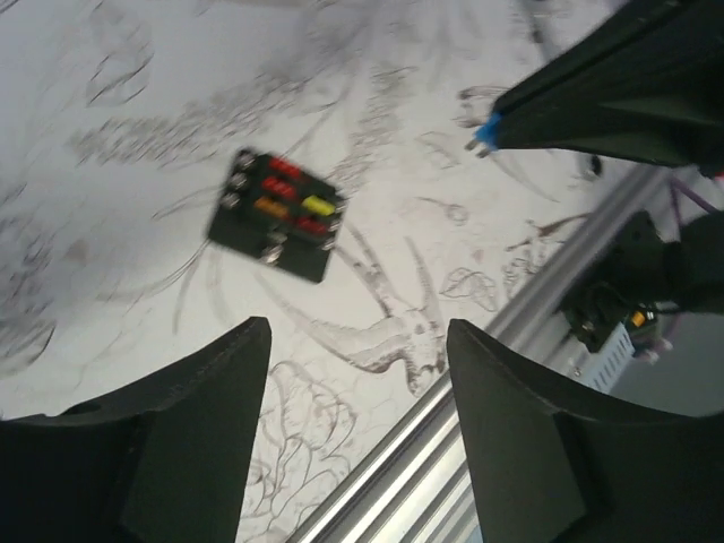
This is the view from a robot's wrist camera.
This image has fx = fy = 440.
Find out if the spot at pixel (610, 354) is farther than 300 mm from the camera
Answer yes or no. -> yes
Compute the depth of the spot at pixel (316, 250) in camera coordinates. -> Estimated at 318 mm.
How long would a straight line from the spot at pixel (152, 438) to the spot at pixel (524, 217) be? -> About 425 mm.
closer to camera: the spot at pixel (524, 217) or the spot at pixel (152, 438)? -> That's the spot at pixel (152, 438).
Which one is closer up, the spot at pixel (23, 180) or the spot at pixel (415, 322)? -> The closer one is the spot at pixel (23, 180).
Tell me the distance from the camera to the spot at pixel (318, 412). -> Approximately 314 mm.
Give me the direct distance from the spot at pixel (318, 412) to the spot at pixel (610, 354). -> It comes to 344 mm.
